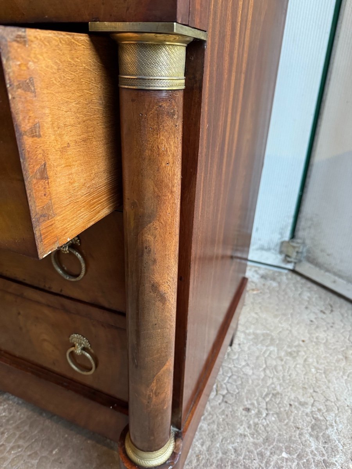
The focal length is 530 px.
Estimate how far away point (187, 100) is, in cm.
65.8
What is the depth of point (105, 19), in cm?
57.6
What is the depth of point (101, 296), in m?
0.842
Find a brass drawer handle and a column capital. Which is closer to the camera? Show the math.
Brass drawer handle: pixel (80, 351), depth ≈ 92.4 cm
Column capital: pixel (151, 53), depth ≈ 57.8 cm
Depths: 57.8 < 92.4
Closer to the camera: column capital
